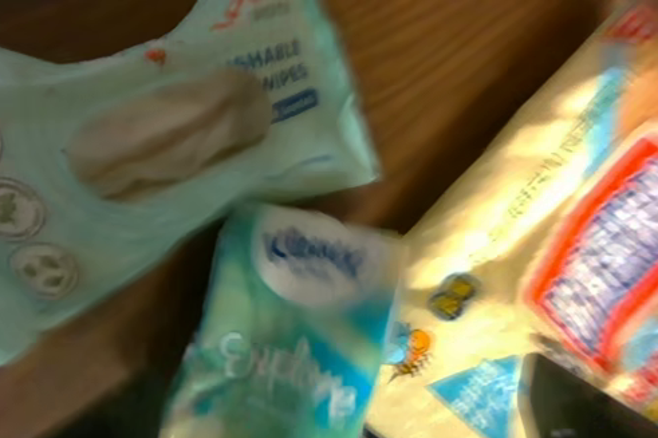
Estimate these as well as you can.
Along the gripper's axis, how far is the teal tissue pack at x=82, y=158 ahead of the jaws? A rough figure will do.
Approx. 2 centimeters
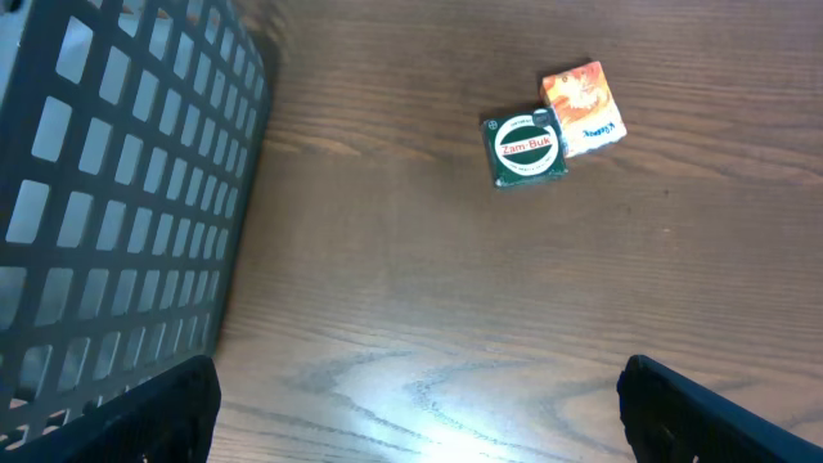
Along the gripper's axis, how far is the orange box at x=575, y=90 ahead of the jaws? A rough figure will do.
Approx. 32 centimeters
